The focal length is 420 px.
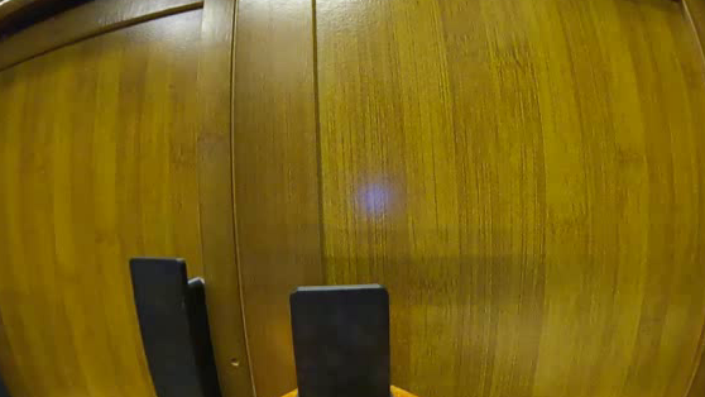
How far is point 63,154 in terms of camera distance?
224mm

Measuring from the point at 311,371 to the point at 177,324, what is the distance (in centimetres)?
10.0

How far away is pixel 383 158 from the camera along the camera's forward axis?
17.7 cm

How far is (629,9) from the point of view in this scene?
0.572 ft

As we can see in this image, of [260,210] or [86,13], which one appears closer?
[260,210]

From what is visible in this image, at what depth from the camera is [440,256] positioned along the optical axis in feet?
0.596

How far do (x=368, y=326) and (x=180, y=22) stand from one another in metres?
0.219

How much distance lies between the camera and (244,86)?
16.3cm

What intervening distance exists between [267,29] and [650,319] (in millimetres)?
272

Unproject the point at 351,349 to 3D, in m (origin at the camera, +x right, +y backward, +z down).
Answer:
(0.000, -0.127, 0.057)

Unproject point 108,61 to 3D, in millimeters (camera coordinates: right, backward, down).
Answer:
(-160, -217, -103)

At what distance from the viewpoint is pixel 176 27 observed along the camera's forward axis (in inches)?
8.28

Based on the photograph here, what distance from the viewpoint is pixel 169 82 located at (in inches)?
8.40

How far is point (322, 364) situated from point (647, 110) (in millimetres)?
216

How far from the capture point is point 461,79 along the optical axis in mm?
178

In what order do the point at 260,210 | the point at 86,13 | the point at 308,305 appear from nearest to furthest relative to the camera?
the point at 308,305
the point at 260,210
the point at 86,13

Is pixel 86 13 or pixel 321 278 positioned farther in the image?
pixel 86 13

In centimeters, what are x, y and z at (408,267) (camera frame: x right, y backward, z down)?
(2.6, -18.0, 3.5)

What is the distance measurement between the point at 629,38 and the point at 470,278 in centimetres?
18.1

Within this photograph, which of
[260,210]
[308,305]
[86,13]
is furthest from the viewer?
[86,13]

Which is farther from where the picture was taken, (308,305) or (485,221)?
(485,221)

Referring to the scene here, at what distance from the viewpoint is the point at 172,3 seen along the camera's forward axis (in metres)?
0.209

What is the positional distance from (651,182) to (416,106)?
13.9 centimetres
